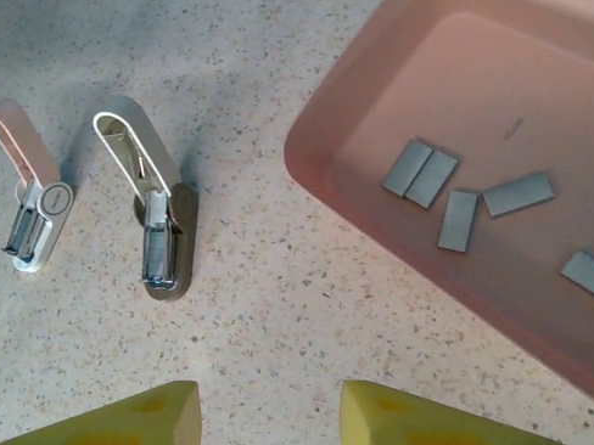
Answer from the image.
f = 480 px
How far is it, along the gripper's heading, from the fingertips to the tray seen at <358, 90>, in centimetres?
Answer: The tray seen at <358, 90>: 17.1 cm.
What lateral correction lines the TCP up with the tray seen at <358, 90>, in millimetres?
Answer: My estimate is 45 mm right.
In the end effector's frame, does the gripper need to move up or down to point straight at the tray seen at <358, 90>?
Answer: You'd move up.
